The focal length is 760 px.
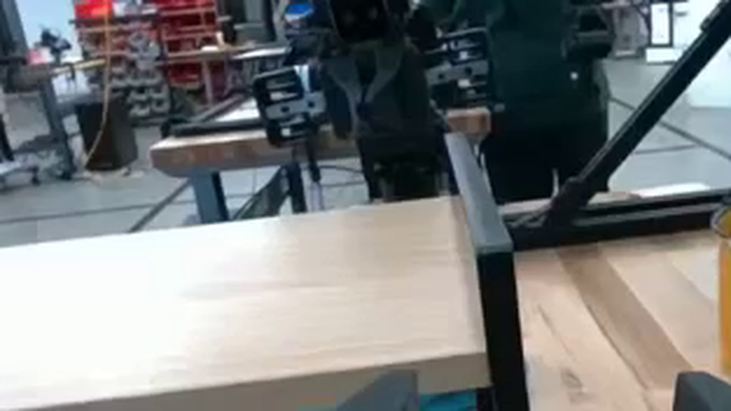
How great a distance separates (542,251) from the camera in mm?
760

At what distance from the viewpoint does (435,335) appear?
24.0 cm

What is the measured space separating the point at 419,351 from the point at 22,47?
469.6 centimetres

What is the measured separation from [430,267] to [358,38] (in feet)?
1.057

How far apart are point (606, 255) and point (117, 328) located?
538mm

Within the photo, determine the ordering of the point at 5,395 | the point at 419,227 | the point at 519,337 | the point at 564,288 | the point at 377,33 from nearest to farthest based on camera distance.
the point at 519,337 < the point at 5,395 < the point at 419,227 < the point at 377,33 < the point at 564,288

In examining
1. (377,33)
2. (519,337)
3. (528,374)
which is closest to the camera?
(519,337)

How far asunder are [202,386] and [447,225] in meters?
0.171

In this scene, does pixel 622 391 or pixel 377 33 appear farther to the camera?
pixel 377 33

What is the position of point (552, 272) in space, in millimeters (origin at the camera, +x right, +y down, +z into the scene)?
(178, 63, 702)

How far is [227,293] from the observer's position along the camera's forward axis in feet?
1.040

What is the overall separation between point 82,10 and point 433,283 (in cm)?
443.7

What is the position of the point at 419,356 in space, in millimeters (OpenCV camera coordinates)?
(17, 46, 228)

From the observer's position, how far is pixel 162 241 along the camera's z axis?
41.8cm

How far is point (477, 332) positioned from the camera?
0.235 m

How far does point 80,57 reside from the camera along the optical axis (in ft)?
14.603

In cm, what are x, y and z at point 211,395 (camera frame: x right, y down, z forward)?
(-4.5, 5.7, 23.3)

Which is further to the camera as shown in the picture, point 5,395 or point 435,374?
point 5,395

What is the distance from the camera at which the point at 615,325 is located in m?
0.564

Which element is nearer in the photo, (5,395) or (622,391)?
(5,395)

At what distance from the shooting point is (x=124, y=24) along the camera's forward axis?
4.339m

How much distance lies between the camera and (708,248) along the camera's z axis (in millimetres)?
695

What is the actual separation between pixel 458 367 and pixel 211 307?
118 millimetres
